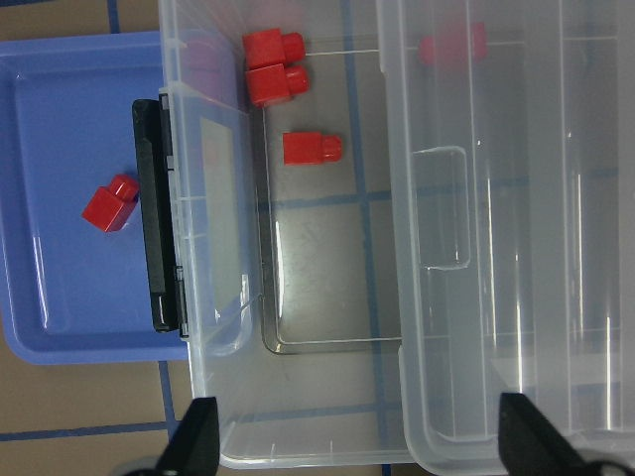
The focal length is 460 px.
1. Estimate, in the real 3D scene, the distance from the spot at pixel column 274, row 378 to the spot at pixel column 119, row 383. Tell me briefly.
Close to 18.1 cm.
2. does the spot at pixel column 241, row 183 sit closer to the lens than the spot at pixel column 205, row 39 does
No.
3. I need to know: is the spot at pixel column 271, row 97 nearer the camera than the spot at pixel column 274, row 378 is?
Yes.
4. Could you work out the distance between the spot at pixel column 306, row 308 and the spot at pixel column 63, row 129? Tell me briefly.
Around 32.3 cm.
5. What distance separates the spot at pixel column 306, row 308 from the camera? Answer in a sentence.
The depth is 51.3 cm.
6. From the camera, how far is the spot at pixel column 119, row 383? Tell me briefly.
Close to 53.6 cm.
7. So is the spot at pixel column 63, row 129 further from the camera than 20 cm, would you say?
Yes.
